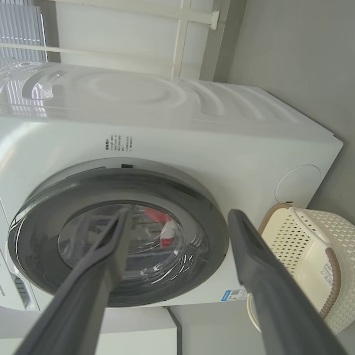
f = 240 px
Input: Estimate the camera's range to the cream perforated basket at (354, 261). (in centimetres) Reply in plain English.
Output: The camera is separated from the cream perforated basket at (354, 261) by 39.0 cm.
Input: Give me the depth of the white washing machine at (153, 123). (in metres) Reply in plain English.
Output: The white washing machine at (153, 123) sits 0.439 m from the camera.
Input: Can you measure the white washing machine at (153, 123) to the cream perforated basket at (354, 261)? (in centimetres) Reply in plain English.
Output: The estimated distance from the cream perforated basket at (354, 261) to the white washing machine at (153, 123) is 41.3 cm.
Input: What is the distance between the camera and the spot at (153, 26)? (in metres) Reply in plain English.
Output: The spot at (153, 26) lies at roughly 1.227 m from the camera.
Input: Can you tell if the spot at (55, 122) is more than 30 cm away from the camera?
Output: Yes
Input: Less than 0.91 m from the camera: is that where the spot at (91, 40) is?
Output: No
